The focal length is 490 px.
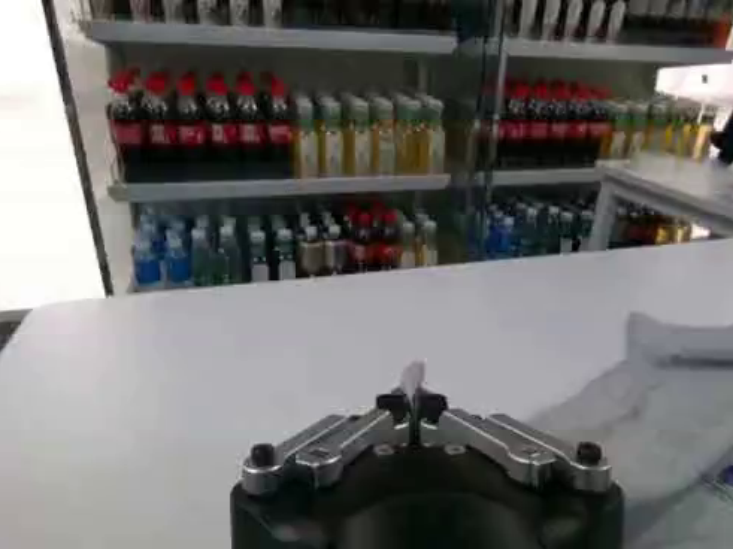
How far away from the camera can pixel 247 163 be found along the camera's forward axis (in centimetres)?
128.9

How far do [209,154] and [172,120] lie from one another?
115mm

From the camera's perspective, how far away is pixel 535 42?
1347mm

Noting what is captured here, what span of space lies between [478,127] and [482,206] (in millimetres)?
210

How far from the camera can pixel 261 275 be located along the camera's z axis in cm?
136.2

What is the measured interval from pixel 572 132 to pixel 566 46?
0.792 ft

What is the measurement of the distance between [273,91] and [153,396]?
3.348ft

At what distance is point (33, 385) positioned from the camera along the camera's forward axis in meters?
0.406

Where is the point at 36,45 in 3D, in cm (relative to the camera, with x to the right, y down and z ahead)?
(-100.3, -69.7, 152.5)

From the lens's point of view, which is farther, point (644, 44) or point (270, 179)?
point (644, 44)

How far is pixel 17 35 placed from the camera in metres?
1.507

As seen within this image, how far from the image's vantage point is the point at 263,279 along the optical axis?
4.484 feet

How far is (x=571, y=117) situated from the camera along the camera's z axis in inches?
57.74

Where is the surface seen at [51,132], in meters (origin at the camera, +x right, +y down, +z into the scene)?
(-1.029, -0.465, 1.632)

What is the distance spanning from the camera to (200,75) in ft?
4.634

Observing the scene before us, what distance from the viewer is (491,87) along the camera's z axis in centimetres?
121.1

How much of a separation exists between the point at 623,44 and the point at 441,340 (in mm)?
1424

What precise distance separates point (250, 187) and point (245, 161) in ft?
0.250

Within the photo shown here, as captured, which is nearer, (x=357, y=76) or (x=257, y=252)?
(x=257, y=252)

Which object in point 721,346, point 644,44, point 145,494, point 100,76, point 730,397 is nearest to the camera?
point 145,494

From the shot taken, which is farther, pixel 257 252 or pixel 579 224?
pixel 579 224

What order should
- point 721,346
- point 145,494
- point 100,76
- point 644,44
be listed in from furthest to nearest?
point 644,44, point 100,76, point 721,346, point 145,494

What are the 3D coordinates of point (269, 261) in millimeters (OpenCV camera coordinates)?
(-270, -35, 1385)
